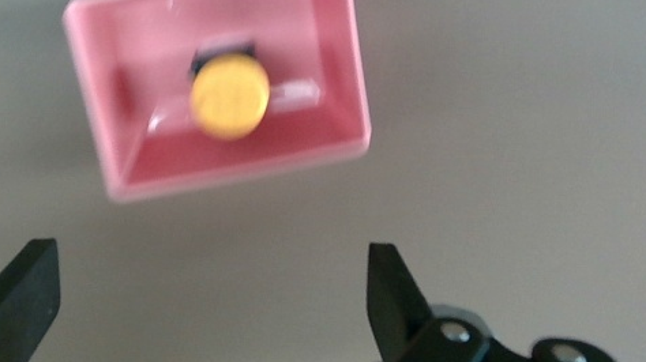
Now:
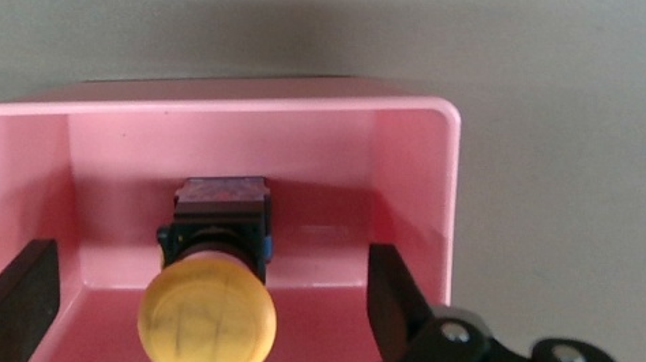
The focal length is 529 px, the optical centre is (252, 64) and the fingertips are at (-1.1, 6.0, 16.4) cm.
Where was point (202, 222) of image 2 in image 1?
[216, 52]
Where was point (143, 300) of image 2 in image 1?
[194, 87]
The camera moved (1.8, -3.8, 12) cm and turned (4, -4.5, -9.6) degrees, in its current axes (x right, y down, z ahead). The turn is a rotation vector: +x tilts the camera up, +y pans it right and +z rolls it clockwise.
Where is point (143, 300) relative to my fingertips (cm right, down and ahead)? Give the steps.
In image 1: (194, 87)
Lens distortion: small
Without the rotation = (194, 87) rotated by (-4, 4.5, 9.6) degrees = (229, 117)
Parallax in y = 117 - 300 = -183 px
Pixels from centre = 117 - 64 = 53 px
Depth = (focal length * move down - pixels from centre * move ahead) / parallax = (529 * (-3.8) - 53 * 12) / (-183) = (-2010.2 - 636) / (-183) = -2646.2 / (-183) = 14.5 cm
Right of the camera = (x - centre x) * depth / focal length = (143 - 252) * 14.5 / 529 = -3.0 cm
Down from the camera = (y - centre y) * depth / focal length = (300 - 64) * 14.5 / 529 = 6.5 cm
From the fingertips = (right, down, depth) - fingertips = (-3.0, 6.5, 14.5) - (-1.1, 6.0, 16.4) = (-1.9, 0.5, -1.9) cm
Would closing now pinch that exact spot? yes
